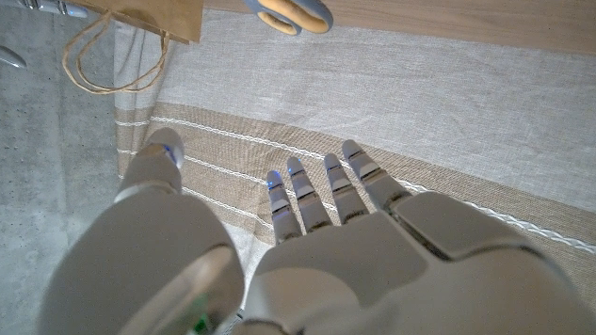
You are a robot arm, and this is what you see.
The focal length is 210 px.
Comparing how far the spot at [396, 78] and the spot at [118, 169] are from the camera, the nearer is the spot at [396, 78].
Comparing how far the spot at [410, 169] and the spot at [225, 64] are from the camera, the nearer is the spot at [410, 169].
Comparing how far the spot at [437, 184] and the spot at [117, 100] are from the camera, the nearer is the spot at [437, 184].
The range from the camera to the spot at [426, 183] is 45 cm.
